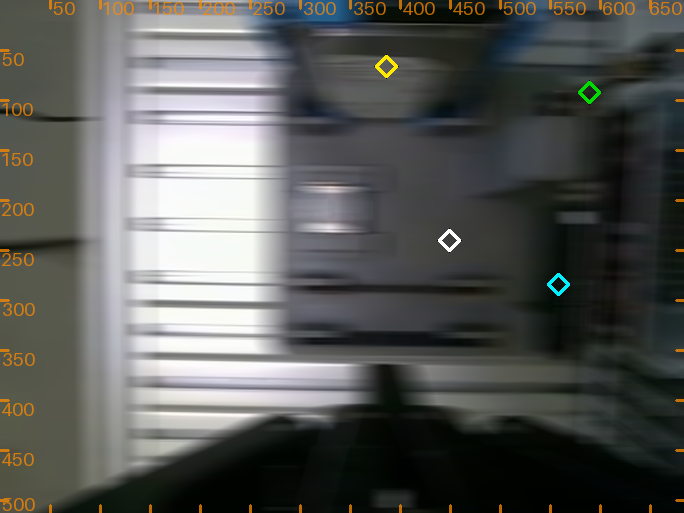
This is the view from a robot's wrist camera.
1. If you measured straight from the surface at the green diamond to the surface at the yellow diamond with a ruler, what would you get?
roughly 11.7 centimetres
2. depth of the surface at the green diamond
It's about 26.5 centimetres away.
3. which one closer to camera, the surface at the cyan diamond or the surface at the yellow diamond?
The closer one is the surface at the yellow diamond.
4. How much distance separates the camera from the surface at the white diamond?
Around 35.3 centimetres.
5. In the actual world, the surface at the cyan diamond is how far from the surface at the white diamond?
Best guess: 8.4 centimetres.
